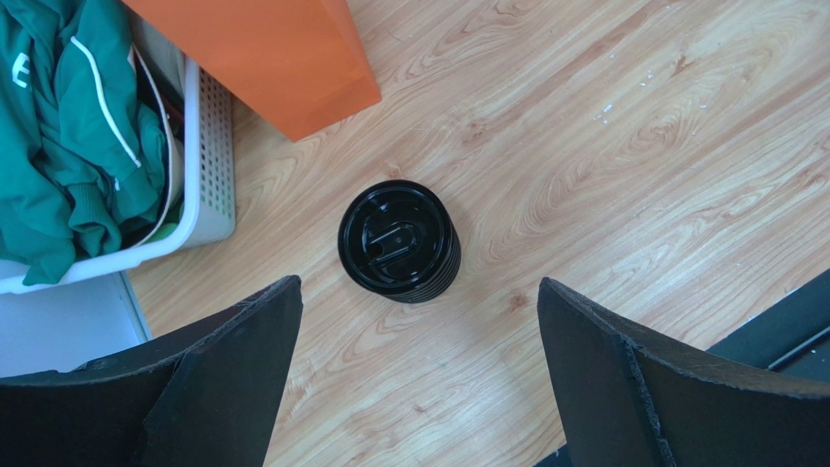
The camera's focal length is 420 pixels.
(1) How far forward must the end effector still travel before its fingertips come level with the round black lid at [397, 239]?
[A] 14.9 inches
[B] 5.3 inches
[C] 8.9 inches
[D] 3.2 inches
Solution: [B]
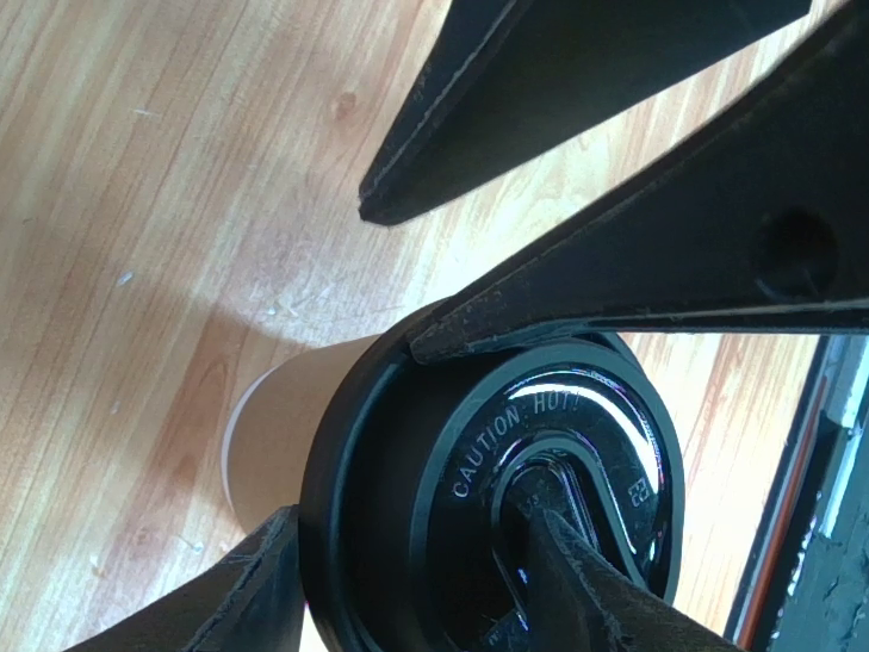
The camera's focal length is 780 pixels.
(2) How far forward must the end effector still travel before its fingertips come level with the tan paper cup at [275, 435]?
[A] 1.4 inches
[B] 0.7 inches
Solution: [A]
